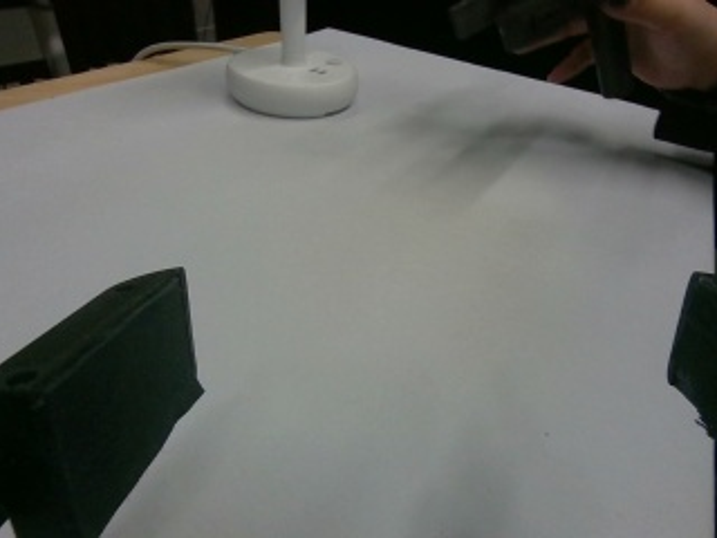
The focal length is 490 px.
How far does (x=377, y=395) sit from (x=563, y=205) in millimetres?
216

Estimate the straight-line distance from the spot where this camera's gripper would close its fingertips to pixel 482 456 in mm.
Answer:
96

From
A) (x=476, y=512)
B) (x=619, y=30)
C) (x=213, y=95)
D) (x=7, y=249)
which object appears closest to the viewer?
(x=476, y=512)

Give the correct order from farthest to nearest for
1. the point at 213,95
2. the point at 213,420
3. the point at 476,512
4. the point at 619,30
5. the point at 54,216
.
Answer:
the point at 213,95, the point at 619,30, the point at 54,216, the point at 213,420, the point at 476,512

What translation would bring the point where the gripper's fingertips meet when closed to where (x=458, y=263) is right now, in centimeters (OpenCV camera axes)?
(4.1, -1.1, 16.0)

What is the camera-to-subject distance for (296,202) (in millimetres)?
314

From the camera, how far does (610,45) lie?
1.113 feet

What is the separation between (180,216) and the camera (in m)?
0.292

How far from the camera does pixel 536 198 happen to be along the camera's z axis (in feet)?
1.115

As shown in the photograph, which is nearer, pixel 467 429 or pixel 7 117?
pixel 467 429

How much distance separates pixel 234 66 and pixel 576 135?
0.314 meters

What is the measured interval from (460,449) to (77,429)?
14.6cm

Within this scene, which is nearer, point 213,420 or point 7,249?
point 213,420

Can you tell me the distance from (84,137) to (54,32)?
164.8cm

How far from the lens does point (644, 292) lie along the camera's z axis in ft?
0.863

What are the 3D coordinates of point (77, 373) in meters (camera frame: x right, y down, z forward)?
(-0.036, 0.013, 0.064)

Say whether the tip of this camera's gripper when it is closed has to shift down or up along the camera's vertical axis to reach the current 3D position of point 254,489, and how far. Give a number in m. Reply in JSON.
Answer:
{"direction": "down", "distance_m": 0.067}

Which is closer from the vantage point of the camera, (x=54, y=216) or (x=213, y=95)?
(x=54, y=216)

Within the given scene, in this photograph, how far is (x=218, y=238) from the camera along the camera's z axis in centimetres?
27.7

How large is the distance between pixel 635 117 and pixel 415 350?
0.428m

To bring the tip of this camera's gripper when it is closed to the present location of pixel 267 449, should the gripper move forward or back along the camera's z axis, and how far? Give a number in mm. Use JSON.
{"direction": "forward", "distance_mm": 64}

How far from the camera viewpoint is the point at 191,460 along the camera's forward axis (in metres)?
0.172

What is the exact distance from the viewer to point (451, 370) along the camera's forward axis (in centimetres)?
21.1

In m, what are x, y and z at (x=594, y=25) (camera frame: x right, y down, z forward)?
(0.167, -0.171, 0.331)

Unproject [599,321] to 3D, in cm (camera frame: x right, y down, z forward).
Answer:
(12.3, 2.7, 24.2)

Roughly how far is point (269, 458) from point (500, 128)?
1.203 feet

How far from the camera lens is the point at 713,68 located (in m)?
0.336
